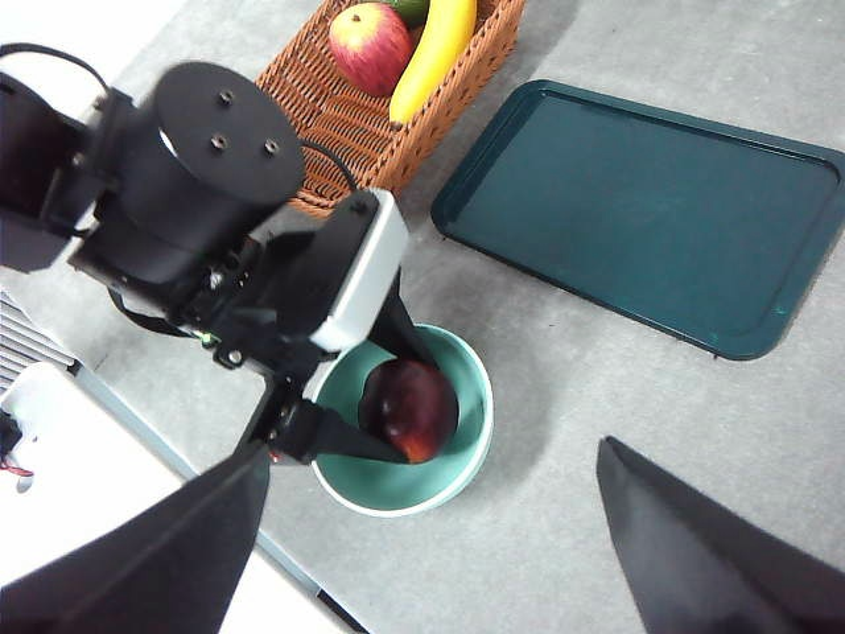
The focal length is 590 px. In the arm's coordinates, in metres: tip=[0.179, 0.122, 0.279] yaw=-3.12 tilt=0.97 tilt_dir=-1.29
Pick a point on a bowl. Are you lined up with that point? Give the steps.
Bowl: pixel (469, 437)
Going straight down, the gripper lands at: (597, 598)
Gap right in the picture ~ -0.059 m
Gap up in the picture ~ 0.086 m
Picture right, in the arm's axes = (cos(yaw), sin(yaw)) = (cos(-3.12), sin(-3.12)) = (-1.000, -0.022)
Picture up, in the arm's axes = (-sin(yaw), cos(yaw)) = (0.022, -1.000)
Move = gap right * picture right + gap up * picture up = -0.059 * (-1.000, -0.022) + 0.086 * (0.022, -1.000) = (0.061, -0.085) m
New position = tip + move = (0.179, 0.122) + (0.061, -0.085) = (0.240, 0.037) m
Distance to move = sqrt(0.061**2 + (-0.085)**2) = 0.105 m
Lined up (within 0.02 m)? 0.105 >= 0.02, so no
